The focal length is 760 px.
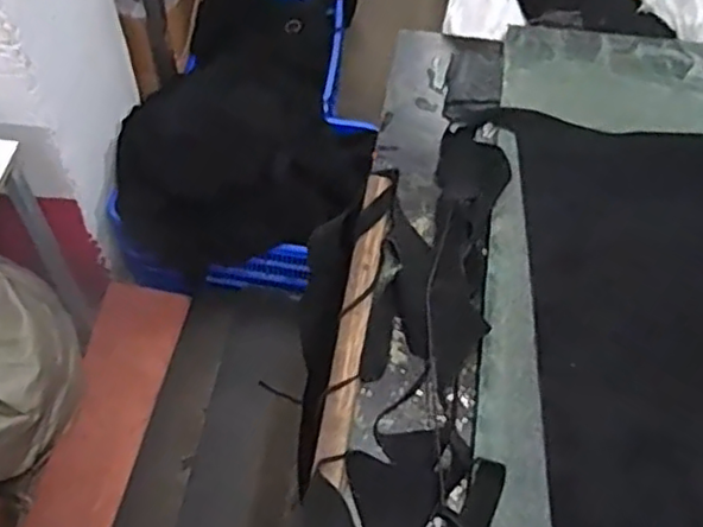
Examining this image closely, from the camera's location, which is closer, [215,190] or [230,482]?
[230,482]

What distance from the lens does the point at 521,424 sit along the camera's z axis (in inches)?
27.72

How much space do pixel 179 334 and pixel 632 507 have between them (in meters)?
1.295

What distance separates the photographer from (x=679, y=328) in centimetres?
73.7

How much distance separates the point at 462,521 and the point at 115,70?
1490mm

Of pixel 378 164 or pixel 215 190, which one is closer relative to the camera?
pixel 378 164

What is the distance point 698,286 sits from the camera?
764mm

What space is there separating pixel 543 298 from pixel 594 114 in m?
0.269

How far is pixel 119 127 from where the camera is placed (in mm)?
1873

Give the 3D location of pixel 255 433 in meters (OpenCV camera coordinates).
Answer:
(-0.210, 0.371, 1.624)

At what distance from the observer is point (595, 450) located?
0.683m

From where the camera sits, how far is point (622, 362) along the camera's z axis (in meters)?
0.727

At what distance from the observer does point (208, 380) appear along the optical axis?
5.558 feet

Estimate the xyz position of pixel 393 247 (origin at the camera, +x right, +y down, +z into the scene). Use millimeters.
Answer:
(44, -17, 815)

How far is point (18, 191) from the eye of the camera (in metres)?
1.390

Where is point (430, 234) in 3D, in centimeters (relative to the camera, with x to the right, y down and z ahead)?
(8.6, -3.2, 84.5)

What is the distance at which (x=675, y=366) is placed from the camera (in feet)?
2.339

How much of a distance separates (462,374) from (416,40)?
48.6 cm

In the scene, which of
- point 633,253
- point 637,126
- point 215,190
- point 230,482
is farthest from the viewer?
point 215,190

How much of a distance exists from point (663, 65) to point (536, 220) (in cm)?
30.0

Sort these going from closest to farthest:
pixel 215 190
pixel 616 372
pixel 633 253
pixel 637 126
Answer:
pixel 616 372, pixel 633 253, pixel 637 126, pixel 215 190

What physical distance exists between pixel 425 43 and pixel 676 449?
23.40 inches

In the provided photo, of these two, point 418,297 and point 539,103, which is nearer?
point 418,297
